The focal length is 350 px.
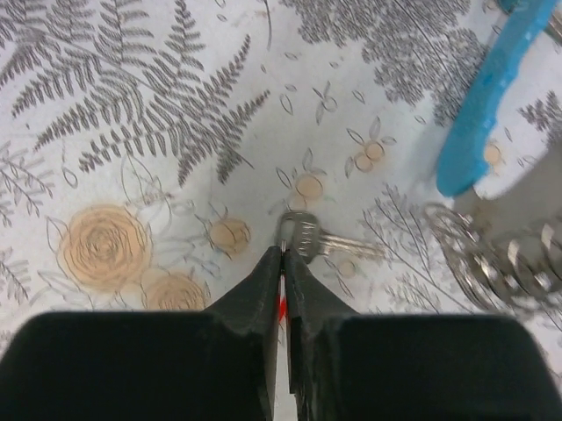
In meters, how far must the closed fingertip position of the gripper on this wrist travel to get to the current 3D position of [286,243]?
0.01

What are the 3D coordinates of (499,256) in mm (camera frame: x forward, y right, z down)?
(171, 108, 21)

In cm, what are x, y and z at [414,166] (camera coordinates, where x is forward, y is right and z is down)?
(16.8, 6.4, -2.4)

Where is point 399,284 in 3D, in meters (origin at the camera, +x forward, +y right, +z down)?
(0.167, 0.056, 0.034)

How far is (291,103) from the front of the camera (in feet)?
0.54

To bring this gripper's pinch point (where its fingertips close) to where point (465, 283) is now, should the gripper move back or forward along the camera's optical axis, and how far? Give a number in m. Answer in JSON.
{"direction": "forward", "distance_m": 0.020}

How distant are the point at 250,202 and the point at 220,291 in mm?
44

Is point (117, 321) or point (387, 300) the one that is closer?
point (117, 321)

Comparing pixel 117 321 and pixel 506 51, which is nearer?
pixel 117 321

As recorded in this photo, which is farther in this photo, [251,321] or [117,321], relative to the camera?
[251,321]

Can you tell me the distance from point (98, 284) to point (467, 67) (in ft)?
0.68

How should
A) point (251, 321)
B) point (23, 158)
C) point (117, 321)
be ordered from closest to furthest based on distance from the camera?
point (117, 321)
point (251, 321)
point (23, 158)

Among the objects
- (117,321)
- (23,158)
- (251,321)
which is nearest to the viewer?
(117,321)

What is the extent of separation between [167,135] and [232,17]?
0.06 meters

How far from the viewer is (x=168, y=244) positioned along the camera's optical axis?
15.8 centimetres

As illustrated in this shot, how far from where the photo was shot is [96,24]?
0.515 feet

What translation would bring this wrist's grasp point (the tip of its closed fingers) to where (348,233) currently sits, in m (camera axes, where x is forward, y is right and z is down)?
(0.016, 0.031, -0.009)

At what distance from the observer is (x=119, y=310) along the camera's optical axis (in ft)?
0.51

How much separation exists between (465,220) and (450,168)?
0.03m

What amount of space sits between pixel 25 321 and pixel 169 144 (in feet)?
0.34

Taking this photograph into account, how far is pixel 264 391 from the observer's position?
6.5cm

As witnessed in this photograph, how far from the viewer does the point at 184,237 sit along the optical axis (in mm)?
159

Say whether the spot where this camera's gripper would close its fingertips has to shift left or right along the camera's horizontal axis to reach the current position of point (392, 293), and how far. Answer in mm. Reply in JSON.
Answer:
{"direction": "right", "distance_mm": 53}

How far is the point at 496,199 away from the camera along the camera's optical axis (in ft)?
0.56

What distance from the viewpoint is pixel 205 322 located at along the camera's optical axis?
0.03m

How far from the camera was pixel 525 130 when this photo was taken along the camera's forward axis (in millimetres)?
173

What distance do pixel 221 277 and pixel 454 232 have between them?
11.5 centimetres
